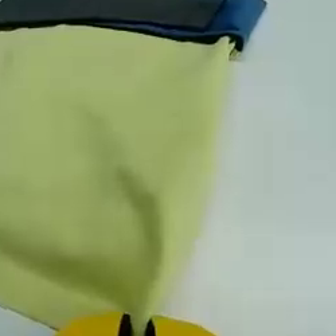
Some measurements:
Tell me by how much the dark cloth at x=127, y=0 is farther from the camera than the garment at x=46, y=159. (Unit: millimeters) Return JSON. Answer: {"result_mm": 122}
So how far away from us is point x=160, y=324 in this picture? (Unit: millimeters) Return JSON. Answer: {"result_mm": 95}
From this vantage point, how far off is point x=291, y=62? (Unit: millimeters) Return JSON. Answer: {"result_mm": 226}
